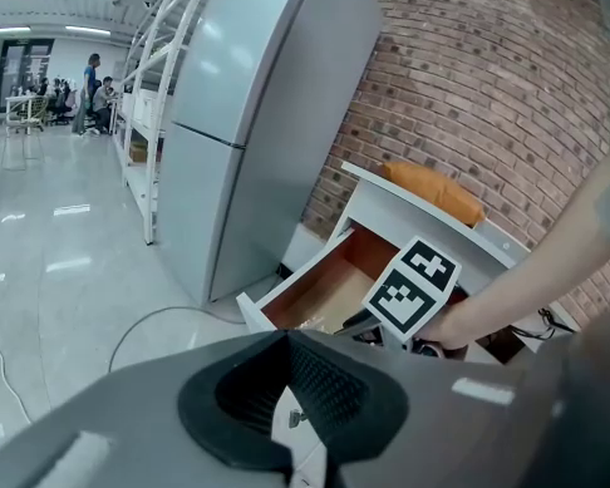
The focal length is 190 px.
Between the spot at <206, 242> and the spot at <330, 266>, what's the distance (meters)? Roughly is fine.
0.41 meters
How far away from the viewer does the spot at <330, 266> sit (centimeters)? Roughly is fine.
About 42 centimeters.
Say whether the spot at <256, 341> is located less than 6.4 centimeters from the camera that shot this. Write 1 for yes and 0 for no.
0
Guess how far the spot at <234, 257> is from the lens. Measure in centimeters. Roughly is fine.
The spot at <234, 257> sits about 71 centimeters away.
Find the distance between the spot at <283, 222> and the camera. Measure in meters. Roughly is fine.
Approximately 0.88 meters.
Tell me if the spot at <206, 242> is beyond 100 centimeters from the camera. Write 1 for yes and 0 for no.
0
